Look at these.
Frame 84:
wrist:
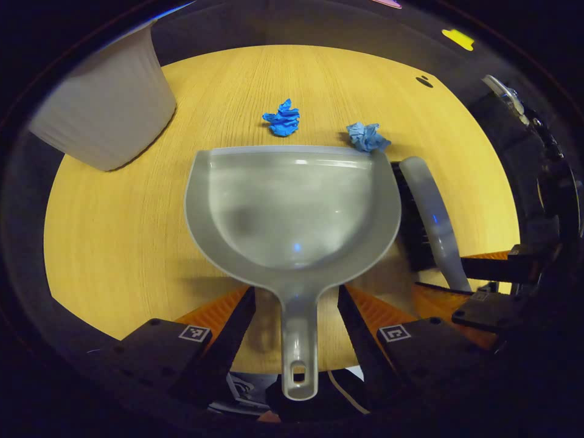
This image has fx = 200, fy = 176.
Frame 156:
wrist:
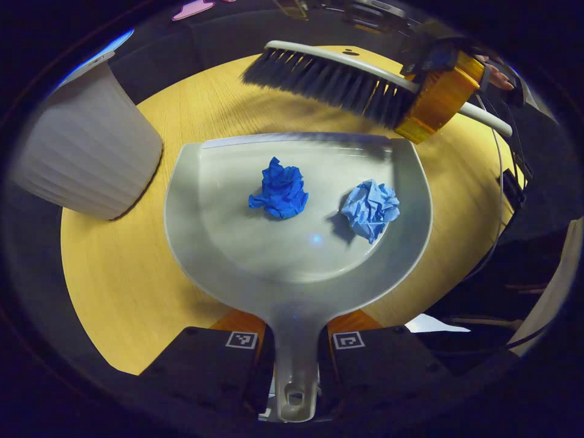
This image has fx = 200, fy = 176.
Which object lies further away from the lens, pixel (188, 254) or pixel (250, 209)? pixel (250, 209)
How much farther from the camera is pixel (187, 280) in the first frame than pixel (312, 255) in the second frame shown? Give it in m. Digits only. 0.022
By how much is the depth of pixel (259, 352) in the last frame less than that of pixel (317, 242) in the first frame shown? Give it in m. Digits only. 0.093
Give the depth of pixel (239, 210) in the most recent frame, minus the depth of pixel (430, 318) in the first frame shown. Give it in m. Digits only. 0.083
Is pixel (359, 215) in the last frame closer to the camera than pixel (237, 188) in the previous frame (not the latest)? Yes
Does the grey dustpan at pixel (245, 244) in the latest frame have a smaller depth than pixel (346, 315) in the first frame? No
